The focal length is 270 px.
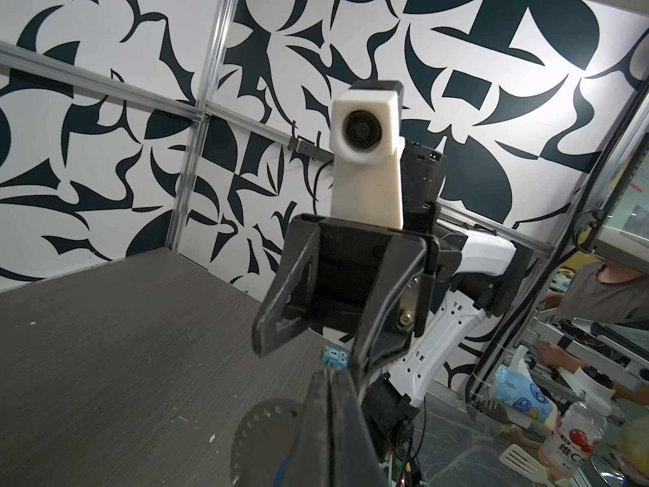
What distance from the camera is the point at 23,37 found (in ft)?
1.459

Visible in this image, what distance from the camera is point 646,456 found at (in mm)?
951

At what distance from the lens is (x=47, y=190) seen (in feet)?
1.871

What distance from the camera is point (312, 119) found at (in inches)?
29.64

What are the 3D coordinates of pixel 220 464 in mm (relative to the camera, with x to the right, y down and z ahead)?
(-156, 311, 425)

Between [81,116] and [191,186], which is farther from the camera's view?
[191,186]

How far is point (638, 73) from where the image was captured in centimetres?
54.4

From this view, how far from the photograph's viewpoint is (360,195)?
6.88 inches

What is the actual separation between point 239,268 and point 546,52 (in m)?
0.967

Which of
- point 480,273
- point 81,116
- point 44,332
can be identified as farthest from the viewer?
point 81,116

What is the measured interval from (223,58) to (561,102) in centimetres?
88.8

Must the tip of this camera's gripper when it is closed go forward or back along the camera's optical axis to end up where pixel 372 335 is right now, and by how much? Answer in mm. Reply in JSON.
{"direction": "forward", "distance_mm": 27}

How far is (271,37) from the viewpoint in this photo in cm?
74.4

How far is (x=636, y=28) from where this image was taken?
53.1 cm

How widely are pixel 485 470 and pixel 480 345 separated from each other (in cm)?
26.2

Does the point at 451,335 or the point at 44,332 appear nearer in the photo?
the point at 451,335

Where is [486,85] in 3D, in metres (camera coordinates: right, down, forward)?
(0.384, -0.350, 0.625)

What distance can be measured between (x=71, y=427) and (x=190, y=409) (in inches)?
6.00

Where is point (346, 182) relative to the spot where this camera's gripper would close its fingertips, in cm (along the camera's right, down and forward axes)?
(1.4, -8.4, 7.6)

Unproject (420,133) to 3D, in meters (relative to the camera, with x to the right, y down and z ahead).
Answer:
(0.246, -0.265, 0.684)

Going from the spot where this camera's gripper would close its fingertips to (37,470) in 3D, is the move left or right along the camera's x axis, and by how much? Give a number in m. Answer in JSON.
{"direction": "left", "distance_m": 0.352}

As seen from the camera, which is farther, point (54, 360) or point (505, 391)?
point (505, 391)

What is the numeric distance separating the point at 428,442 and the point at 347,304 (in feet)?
1.921

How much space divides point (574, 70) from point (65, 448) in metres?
1.098

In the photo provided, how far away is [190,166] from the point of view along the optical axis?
0.871 metres

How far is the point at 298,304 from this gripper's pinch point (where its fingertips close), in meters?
0.073

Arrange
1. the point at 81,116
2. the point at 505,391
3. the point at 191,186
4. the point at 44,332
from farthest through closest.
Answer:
the point at 191,186, the point at 505,391, the point at 81,116, the point at 44,332
